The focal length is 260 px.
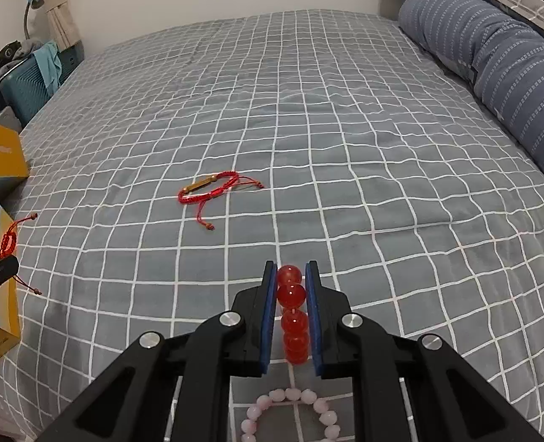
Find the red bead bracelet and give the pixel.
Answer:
(293, 315)

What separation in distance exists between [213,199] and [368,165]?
193mm

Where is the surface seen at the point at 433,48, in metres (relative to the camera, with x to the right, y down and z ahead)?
(0.472, -0.511, 0.533)

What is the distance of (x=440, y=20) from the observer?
0.436m

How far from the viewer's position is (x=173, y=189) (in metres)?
0.306

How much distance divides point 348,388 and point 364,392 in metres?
0.150

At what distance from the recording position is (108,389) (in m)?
0.045

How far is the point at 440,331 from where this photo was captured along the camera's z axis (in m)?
0.176

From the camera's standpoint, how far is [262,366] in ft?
0.215

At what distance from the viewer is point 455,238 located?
0.744 ft

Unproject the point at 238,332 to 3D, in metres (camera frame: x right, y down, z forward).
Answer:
(-0.010, 0.034, 0.073)

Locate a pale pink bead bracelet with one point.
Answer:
(291, 431)

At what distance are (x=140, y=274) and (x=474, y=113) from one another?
0.644 m

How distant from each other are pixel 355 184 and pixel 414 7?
0.792 metres

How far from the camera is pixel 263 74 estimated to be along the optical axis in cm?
53.5

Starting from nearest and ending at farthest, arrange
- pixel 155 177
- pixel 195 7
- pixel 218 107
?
pixel 155 177
pixel 218 107
pixel 195 7

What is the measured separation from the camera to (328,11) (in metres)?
0.762

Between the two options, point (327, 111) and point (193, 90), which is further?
point (193, 90)

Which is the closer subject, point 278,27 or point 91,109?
point 91,109
